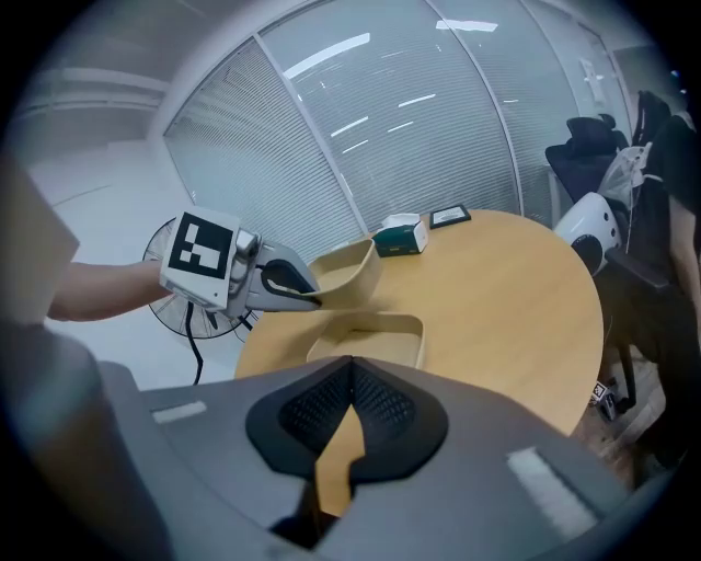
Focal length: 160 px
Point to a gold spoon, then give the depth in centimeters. Can't see any gold spoon.
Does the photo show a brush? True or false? False.
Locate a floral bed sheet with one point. No floral bed sheet in view.
I'm trying to figure out if pixel 259,348 or pixel 305,196 is closer to the camera. Which? Pixel 259,348.
What's the range from the camera to the flat tray at 367,338? (Unit: centimeters) 26.8 centimetres.
